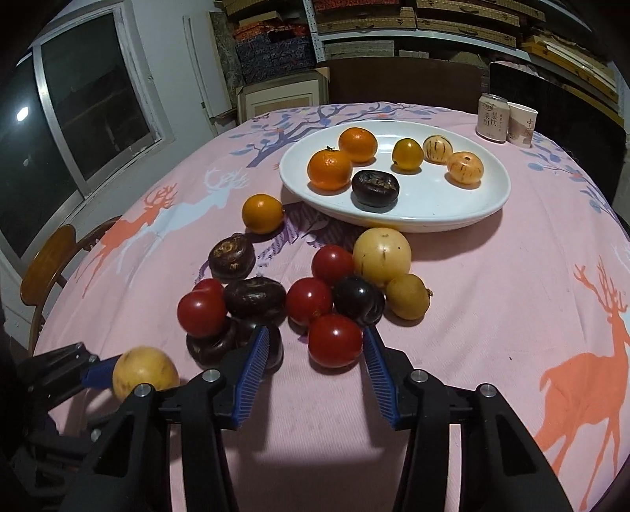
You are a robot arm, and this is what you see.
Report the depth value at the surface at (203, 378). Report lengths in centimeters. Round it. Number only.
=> 7
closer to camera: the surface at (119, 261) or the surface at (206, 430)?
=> surface at (206, 430)
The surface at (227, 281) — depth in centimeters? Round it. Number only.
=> 19
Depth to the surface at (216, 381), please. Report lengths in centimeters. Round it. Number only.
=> 7
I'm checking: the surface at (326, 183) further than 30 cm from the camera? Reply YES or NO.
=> NO.
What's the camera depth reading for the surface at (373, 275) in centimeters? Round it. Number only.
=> 15
